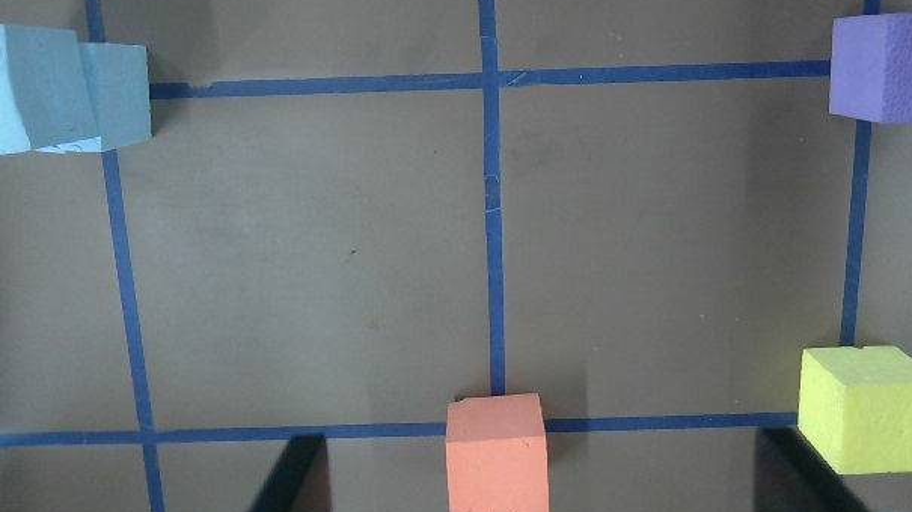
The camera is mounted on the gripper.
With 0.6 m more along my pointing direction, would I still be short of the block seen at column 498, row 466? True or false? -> false
